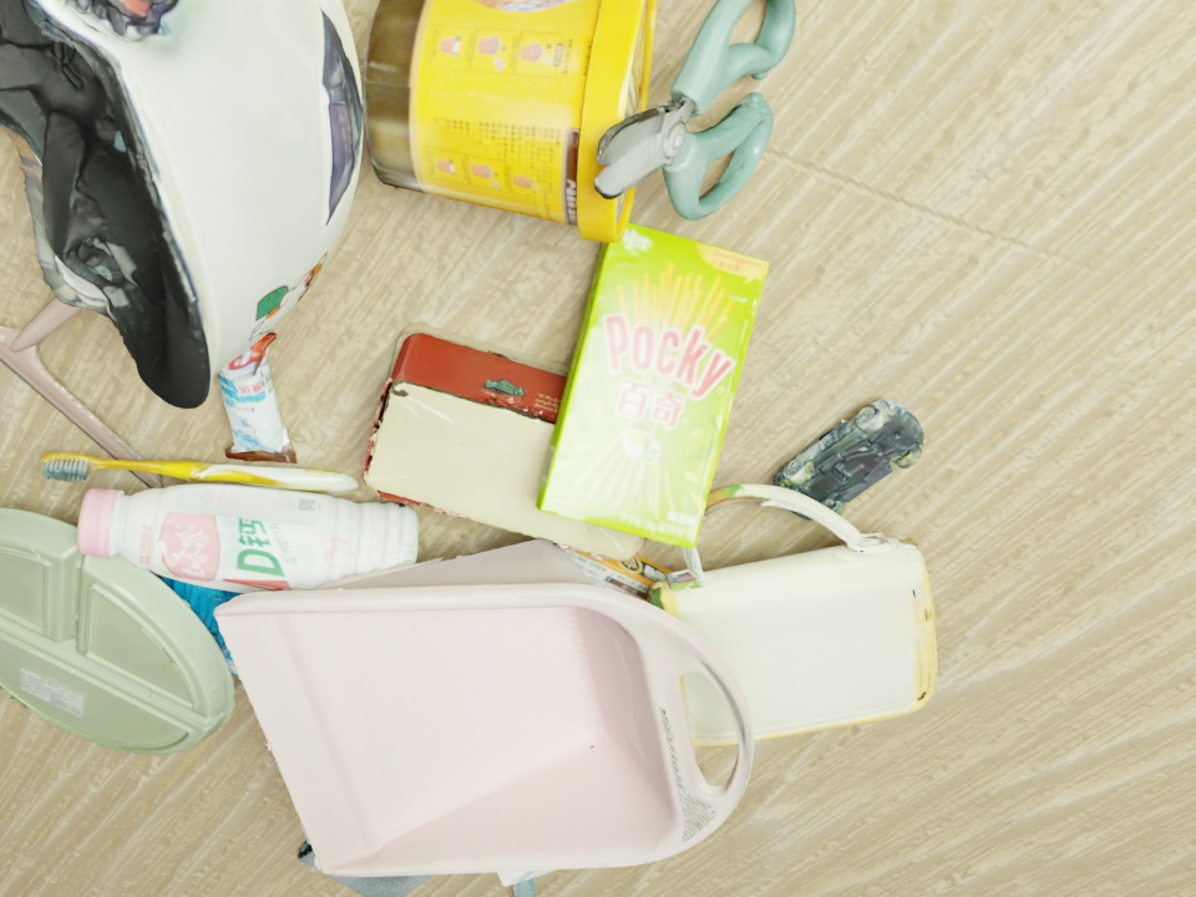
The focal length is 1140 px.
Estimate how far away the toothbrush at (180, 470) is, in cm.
70.2
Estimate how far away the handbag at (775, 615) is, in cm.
68.2
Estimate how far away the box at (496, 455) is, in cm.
65.0
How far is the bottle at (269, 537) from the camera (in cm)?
69.5
